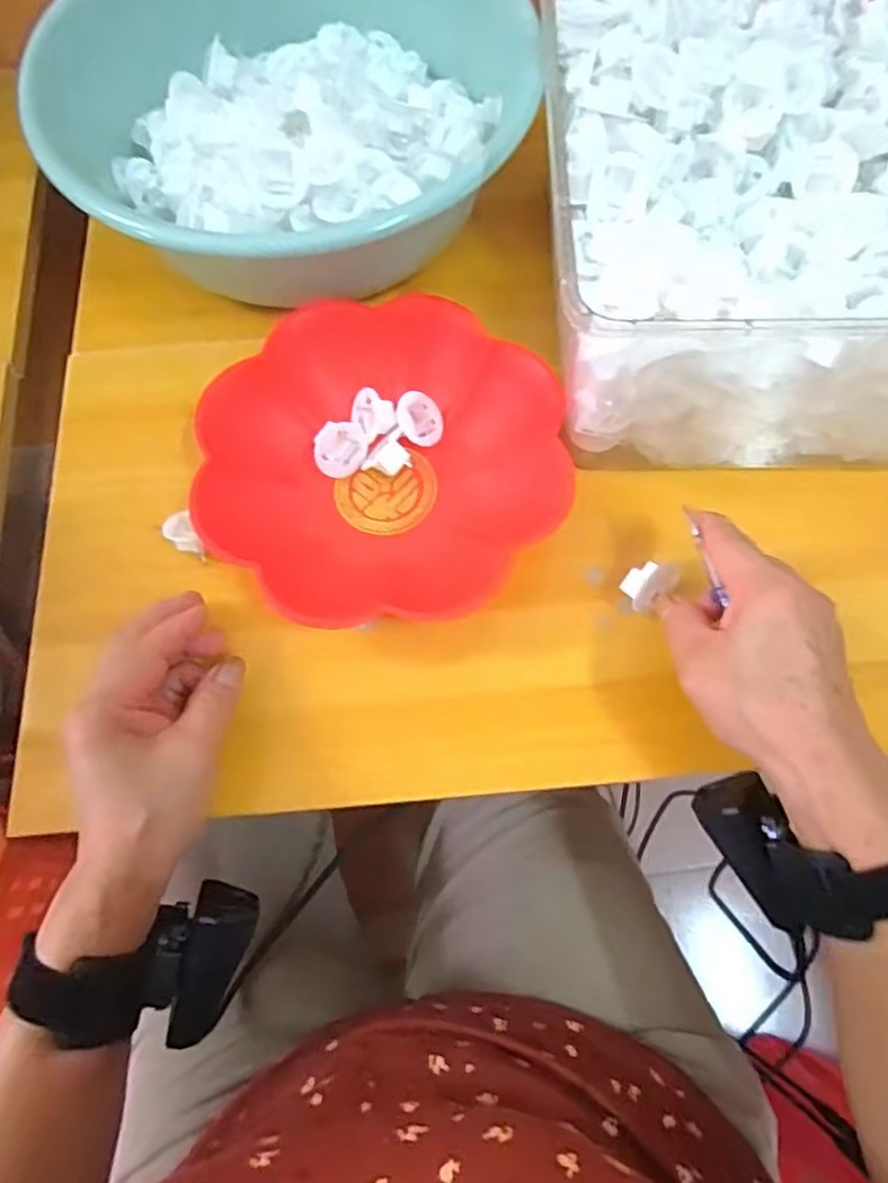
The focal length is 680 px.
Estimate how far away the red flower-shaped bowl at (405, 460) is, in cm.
38.6
